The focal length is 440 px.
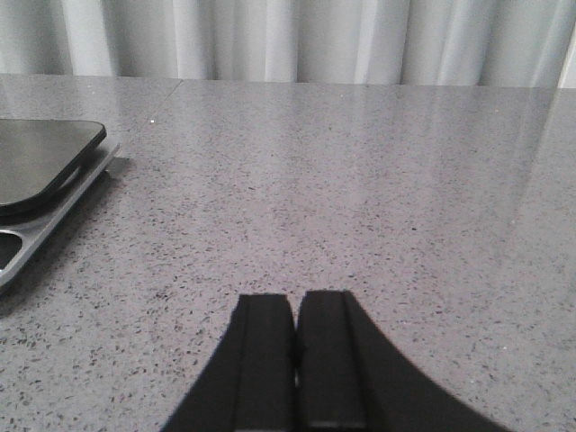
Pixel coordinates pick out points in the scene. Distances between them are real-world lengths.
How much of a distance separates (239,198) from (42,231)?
0.440 feet

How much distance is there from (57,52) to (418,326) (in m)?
0.675

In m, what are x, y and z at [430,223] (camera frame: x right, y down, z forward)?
(0.103, 0.013, 0.314)

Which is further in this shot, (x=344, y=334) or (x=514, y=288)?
(x=514, y=288)

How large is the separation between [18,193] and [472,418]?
0.273 meters

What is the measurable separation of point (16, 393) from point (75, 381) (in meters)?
0.022

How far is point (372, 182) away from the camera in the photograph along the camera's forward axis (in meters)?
0.371

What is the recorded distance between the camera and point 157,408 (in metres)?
0.180

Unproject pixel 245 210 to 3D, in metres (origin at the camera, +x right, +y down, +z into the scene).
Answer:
(-0.029, 0.003, 0.323)

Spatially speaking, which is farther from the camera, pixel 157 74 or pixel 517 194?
pixel 157 74

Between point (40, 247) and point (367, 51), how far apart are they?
0.548 metres

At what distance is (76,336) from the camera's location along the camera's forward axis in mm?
212

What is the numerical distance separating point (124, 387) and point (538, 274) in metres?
0.234

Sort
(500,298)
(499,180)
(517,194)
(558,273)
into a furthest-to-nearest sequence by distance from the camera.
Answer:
1. (499,180)
2. (517,194)
3. (558,273)
4. (500,298)

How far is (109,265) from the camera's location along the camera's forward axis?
0.260 metres

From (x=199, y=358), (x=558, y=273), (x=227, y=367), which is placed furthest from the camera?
(x=558, y=273)

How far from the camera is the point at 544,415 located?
0.597 feet

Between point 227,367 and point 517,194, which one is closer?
point 227,367

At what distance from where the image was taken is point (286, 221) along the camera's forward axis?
310mm

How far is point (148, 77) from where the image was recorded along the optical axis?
0.669 metres

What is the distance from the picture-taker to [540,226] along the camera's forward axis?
0.316 meters

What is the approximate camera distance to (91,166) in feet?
1.093

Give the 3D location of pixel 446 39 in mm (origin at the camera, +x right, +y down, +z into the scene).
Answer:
(240, -247, 664)
